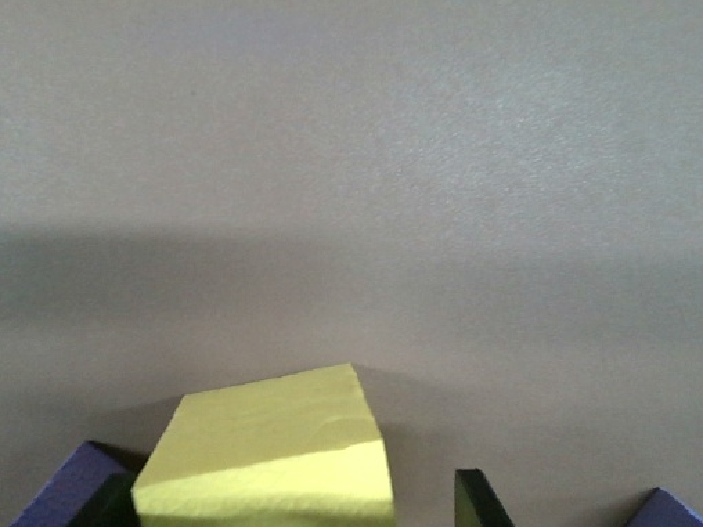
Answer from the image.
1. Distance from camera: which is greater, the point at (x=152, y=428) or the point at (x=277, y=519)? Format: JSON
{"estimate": "point at (x=152, y=428)"}
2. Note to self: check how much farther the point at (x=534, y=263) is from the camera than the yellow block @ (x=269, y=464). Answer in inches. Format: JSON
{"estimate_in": 2.6}
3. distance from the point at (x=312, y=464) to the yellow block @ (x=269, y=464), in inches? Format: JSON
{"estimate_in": 0.4}
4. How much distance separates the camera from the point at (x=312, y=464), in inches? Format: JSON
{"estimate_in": 4.9}
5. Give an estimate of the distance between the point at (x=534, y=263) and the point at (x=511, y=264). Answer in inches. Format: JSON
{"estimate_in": 0.3}
